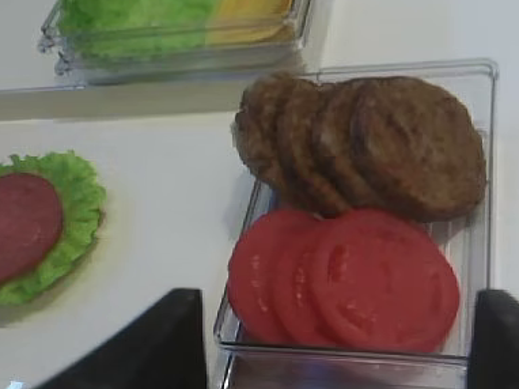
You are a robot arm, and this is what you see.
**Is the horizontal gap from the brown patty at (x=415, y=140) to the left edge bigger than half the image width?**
Yes.

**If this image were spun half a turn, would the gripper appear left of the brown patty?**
No.

